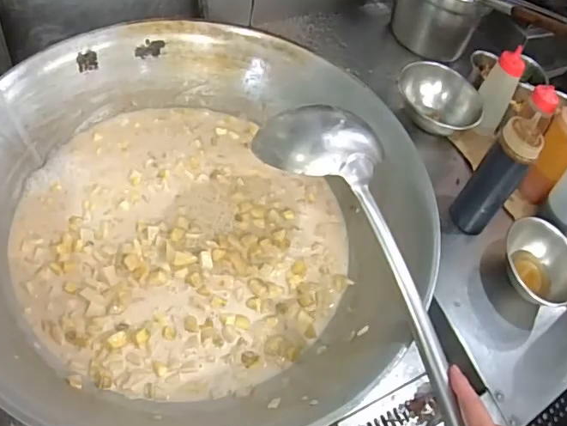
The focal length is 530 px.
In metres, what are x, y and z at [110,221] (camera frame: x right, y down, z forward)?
(-0.200, 0.009, 0.590)

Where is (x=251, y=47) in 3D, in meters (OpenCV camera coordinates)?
(-0.035, -0.222, 0.684)

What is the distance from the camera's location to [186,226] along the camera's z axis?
1.974ft

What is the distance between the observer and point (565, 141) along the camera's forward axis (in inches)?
31.89

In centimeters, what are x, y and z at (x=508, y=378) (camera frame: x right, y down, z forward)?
(34.2, 22.4, 69.7)

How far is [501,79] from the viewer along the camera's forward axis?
87.0 cm

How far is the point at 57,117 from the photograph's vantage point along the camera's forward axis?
62.7cm

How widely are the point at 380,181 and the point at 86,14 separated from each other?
1.730ft

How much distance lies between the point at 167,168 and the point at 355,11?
0.709 meters

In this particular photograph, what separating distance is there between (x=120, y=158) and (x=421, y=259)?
1.262 feet

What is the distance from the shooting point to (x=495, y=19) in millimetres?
1201

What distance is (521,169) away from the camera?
28.86 inches

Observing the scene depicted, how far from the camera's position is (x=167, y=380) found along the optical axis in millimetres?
503

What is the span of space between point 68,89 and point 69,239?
208mm

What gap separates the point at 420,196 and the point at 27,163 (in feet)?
1.557

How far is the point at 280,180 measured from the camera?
667mm

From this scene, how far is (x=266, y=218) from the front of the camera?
0.628m
